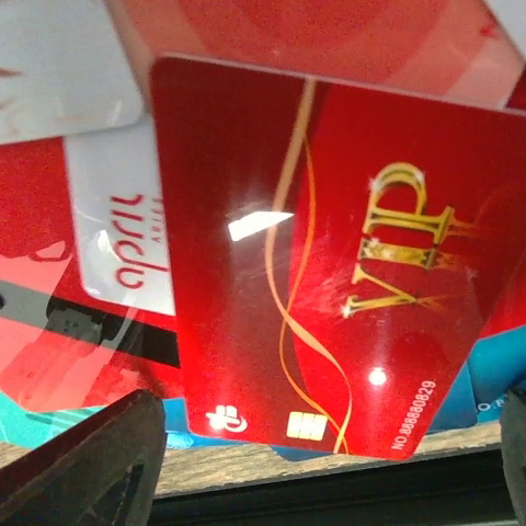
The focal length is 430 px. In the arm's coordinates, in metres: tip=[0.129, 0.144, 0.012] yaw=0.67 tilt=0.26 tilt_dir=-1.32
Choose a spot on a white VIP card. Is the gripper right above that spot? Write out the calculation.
White VIP card: at (55, 73)
Where the gripper would land: (333, 417)
Error right in the picture ≈ -0.035 m
Error up in the picture ≈ 0.072 m
Picture right, in the arm's axes = (cos(yaw), sin(yaw)) = (cos(0.67), sin(0.67)) = (0.784, 0.621)
Picture up, in the arm's axes = (-sin(yaw), cos(yaw)) = (-0.621, 0.784)
Move = error right * picture right + error up * picture up = -0.035 * (0.784, 0.621) + 0.072 * (-0.621, 0.784) = (-0.072, 0.035) m
New position = tip + move = (0.129, 0.144) + (-0.072, 0.035) = (0.057, 0.179) m
Length of the move = sqrt((-0.072)^2 + 0.035^2) = 0.080 m
Lined up (within 0.02 m)? 0.080 >= 0.02, so no
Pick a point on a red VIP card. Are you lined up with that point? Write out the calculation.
Red VIP card: at (352, 225)
Where the gripper would land: (333, 417)
Error right in the picture ≈ 0.003 m
Error up in the picture ≈ 0.052 m
Picture right, in the arm's axes = (cos(yaw), sin(yaw)) = (cos(0.67), sin(0.67)) = (0.784, 0.621)
Picture up, in the arm's axes = (-sin(yaw), cos(yaw)) = (-0.621, 0.784)
Move = error right * picture right + error up * picture up = 0.003 * (0.784, 0.621) + 0.052 * (-0.621, 0.784) = (-0.030, 0.043) m
New position = tip + move = (0.129, 0.144) + (-0.030, 0.043) = (0.099, 0.187) m
Length of the move = sqrt((-0.030)^2 + 0.043^2) = 0.052 m
Lined up (within 0.02 m)? 0.052 >= 0.02, so no
